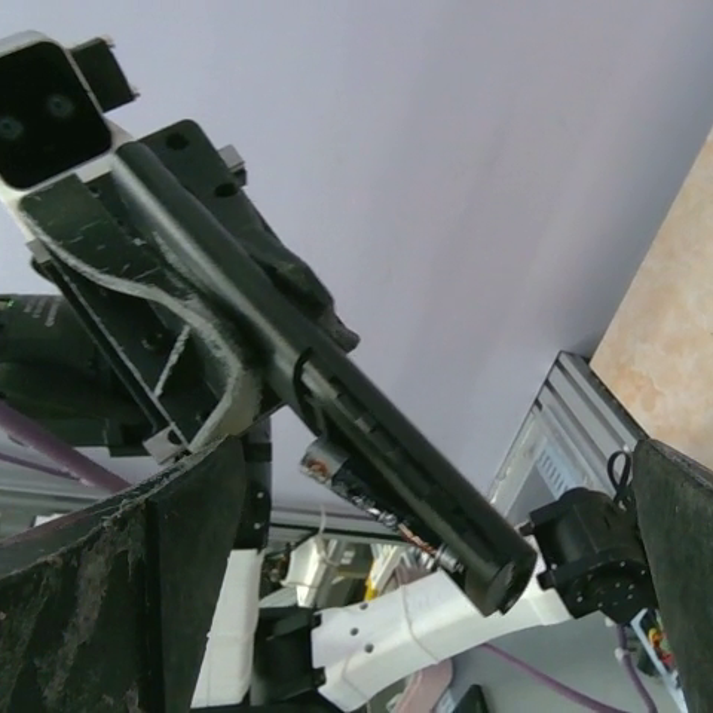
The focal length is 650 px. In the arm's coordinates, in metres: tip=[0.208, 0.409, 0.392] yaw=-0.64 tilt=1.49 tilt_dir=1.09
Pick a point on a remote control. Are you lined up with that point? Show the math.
Remote control: pixel (407, 449)
Where the gripper would land if lowered straight down: (437, 449)
Gap right in the picture ≈ 0.019 m (as if seen from straight overhead; perspective puts the point's pixel left of the landing spot)
Gap up in the picture ≈ -0.010 m
Picture right, in the arm's axes = (cos(yaw), sin(yaw)) = (cos(-0.64), sin(-0.64)) = (0.802, -0.597)
Picture up, in the arm's axes = (-sin(yaw), cos(yaw)) = (0.597, 0.802)
Move = gap right · picture right + gap up · picture up = 0.019 · (0.802, -0.597) + (-0.010) · (0.597, 0.802) = (0.009, -0.019) m
New position = tip + move = (0.208, 0.409) + (0.009, -0.019) = (0.217, 0.390) m
Distance to move = √(0.009² + (-0.019)²) = 0.021 m
Lined up (within 0.02 m)? 0.021 ≥ 0.02, so no
